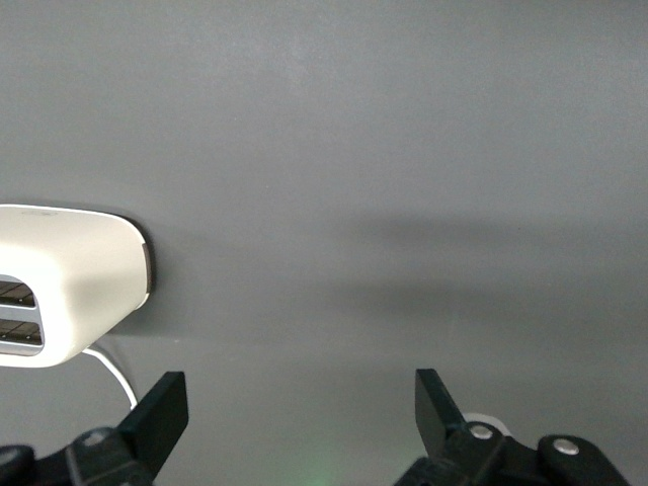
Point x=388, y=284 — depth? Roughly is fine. about 20 in
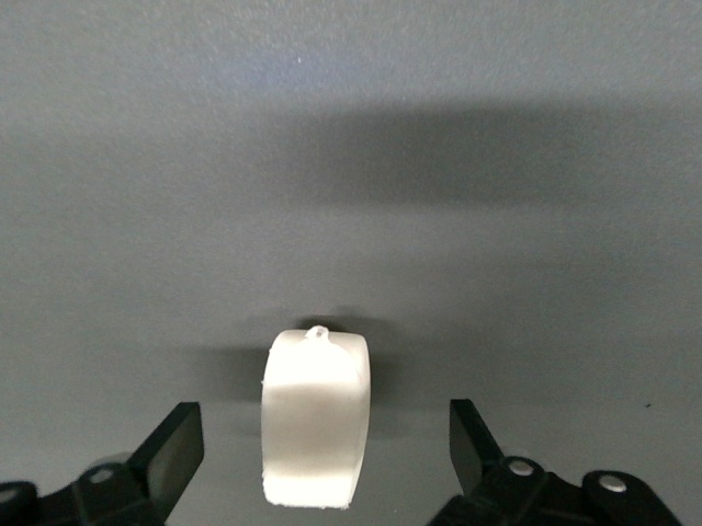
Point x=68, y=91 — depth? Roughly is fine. about 5 in
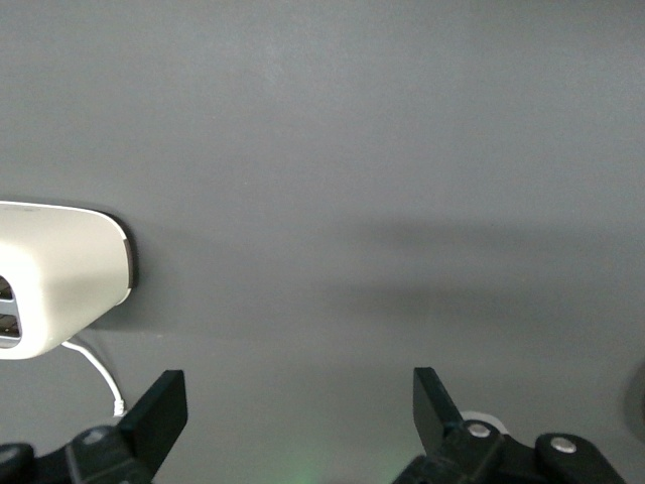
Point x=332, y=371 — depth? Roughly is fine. about 22 in
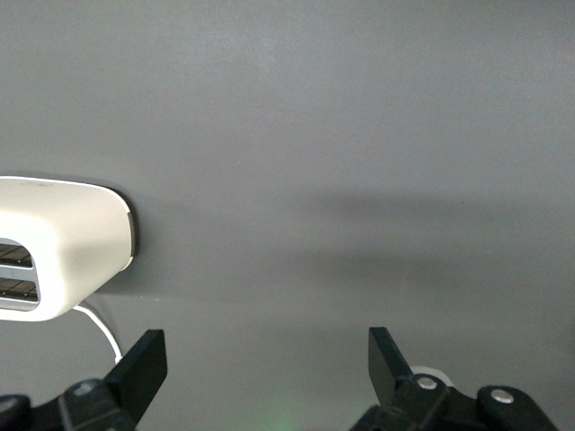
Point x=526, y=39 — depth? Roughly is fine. about 16 in
